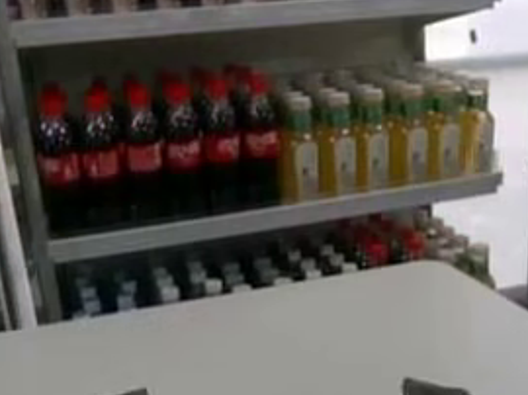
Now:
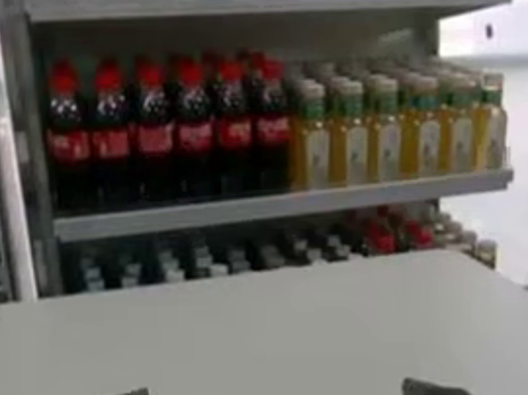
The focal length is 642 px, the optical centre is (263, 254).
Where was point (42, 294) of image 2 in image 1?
[39, 316]
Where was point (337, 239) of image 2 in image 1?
[331, 248]
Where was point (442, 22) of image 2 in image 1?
[427, 29]
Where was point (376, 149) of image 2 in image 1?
[365, 158]
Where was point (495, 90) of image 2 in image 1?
[481, 95]
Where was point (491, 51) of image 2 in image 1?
[477, 55]
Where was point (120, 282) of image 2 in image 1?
[116, 300]
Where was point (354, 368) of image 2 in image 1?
[338, 388]
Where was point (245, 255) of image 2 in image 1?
[239, 267]
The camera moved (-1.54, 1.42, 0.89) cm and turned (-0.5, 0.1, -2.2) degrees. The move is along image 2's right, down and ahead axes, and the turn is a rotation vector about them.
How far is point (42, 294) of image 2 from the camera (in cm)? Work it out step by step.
In image 1: (39, 316)
Lens distortion: small
Without the rotation = (39, 316) rotated by (0.5, -0.1, 2.2) degrees = (36, 302)
Disparity in y = 302 - 294 = 8 px, too small to triangulate
Depth: about 103.0 cm
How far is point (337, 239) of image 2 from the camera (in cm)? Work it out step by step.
In image 1: (331, 248)
Lens distortion: small
Without the rotation = (331, 248) rotated by (0.5, -0.1, 2.2) degrees = (330, 245)
Disparity in x = 330 - 337 = -7 px, too small to triangulate
Depth: about 138.5 cm
